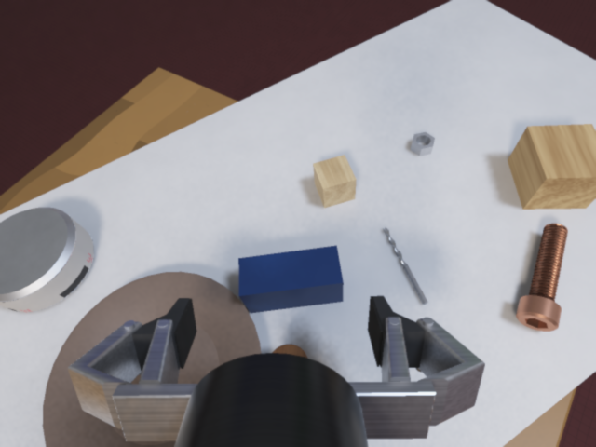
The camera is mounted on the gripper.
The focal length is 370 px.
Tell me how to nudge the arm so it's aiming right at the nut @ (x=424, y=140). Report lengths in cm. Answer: 12.9 centimeters to the right, then 4.8 centimeters up
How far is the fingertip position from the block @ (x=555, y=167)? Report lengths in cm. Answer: 23.8 centimeters
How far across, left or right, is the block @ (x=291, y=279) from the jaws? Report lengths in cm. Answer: 0.4 centimeters to the right
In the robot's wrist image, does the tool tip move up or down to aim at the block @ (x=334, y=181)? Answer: Up
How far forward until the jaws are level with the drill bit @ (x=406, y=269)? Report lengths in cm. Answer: 9.4 centimeters
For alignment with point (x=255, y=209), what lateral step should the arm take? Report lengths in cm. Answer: 3.0 centimeters to the left
